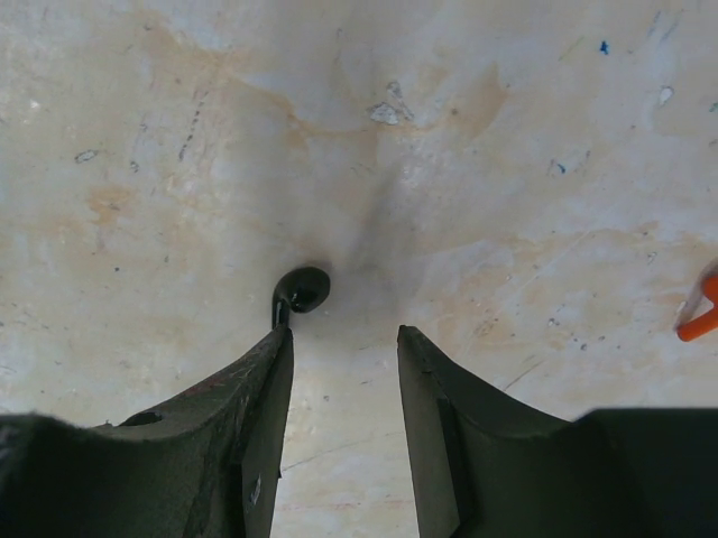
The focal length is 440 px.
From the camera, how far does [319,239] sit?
0.468 ft

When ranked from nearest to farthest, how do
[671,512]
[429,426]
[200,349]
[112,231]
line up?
[671,512] < [429,426] < [112,231] < [200,349]

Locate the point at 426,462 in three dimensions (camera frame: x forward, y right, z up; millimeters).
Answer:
(94, 15, -41)

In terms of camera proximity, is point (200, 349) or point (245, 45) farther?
point (200, 349)

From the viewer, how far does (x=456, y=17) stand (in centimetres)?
11.5

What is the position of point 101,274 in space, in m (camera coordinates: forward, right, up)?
(0.142, -0.084, 0.000)

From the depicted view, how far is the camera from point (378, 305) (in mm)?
157

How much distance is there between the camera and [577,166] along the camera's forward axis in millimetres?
138

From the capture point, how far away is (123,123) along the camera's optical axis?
4.75 inches

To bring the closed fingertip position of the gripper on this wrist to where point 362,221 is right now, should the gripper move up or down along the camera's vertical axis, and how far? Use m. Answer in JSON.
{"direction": "up", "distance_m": 0.037}

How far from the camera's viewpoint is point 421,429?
100 millimetres

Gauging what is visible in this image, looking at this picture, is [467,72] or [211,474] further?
[467,72]

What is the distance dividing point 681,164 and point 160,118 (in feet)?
0.527

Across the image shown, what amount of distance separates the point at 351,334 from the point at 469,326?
1.75 inches

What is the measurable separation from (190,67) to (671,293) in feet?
0.598

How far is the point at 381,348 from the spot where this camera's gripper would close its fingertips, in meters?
0.023

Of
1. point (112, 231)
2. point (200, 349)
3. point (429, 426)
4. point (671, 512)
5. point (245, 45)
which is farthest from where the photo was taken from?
point (200, 349)

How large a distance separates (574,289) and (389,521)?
0.489 ft

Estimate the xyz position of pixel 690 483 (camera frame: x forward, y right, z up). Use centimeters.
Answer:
(3.1, 2.3, -1.5)

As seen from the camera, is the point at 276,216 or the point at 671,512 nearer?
the point at 671,512

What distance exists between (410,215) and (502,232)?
0.106 feet

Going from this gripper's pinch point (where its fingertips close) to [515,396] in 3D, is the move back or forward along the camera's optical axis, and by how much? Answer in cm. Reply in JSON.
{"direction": "forward", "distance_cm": 3.6}

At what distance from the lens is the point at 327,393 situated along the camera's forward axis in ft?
0.576

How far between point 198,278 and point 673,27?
15.9 centimetres

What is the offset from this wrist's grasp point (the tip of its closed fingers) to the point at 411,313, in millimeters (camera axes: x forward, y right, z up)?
(11, 23, 5)

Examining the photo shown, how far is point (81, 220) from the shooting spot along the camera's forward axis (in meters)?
0.133

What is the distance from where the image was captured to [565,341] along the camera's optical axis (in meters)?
0.173
